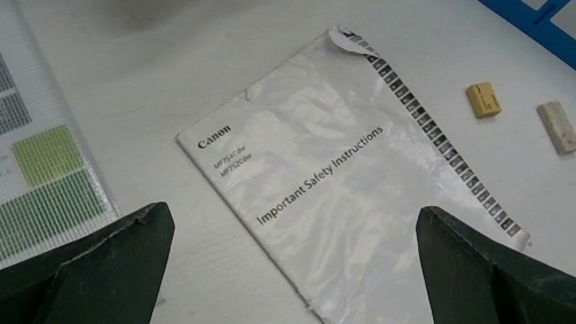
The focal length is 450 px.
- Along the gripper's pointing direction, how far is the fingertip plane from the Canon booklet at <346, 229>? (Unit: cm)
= 10.8
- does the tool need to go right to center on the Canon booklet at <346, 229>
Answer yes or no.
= Yes.
